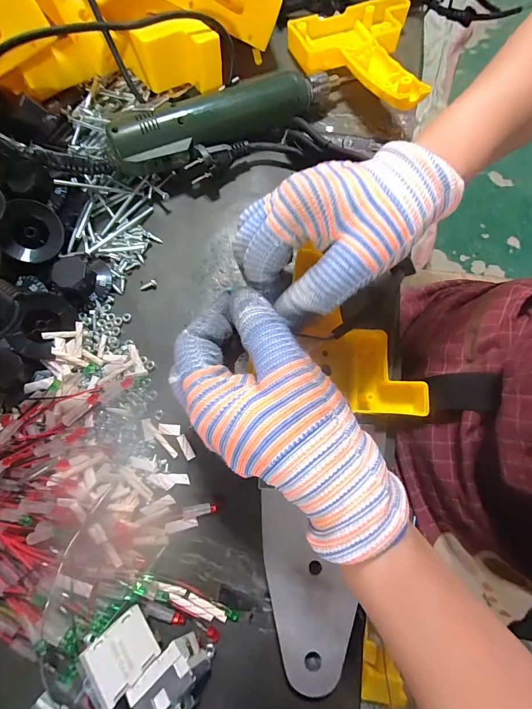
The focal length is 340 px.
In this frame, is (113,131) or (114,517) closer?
(114,517)

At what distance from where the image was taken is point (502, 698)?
154mm

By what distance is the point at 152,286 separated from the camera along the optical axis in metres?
0.28

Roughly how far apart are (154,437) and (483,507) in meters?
0.26

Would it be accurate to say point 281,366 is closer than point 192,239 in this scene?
Yes

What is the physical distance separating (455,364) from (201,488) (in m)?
0.25

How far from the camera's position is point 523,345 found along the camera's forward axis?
255 mm

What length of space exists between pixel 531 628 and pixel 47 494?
0.40m

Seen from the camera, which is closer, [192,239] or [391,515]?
[391,515]

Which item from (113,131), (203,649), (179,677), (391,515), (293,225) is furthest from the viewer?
(113,131)

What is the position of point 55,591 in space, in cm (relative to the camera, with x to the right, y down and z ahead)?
(-12.9, 14.4, 21.2)

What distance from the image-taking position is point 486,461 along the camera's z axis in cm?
28.3

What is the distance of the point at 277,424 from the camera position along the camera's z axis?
149 mm

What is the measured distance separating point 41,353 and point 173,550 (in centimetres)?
17.1

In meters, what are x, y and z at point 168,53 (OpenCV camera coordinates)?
(-0.085, -0.262, 0.283)

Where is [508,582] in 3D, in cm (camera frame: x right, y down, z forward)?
(20.1, 18.8, 30.1)

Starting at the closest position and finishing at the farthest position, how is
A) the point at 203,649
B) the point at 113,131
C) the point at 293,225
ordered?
the point at 293,225
the point at 203,649
the point at 113,131

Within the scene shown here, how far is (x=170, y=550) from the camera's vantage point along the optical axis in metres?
0.24

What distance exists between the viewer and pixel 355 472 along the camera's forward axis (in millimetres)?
149

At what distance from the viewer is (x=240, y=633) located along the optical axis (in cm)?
22.9

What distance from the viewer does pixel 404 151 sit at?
174 mm

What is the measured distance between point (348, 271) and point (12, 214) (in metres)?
0.27

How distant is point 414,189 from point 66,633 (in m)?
0.32
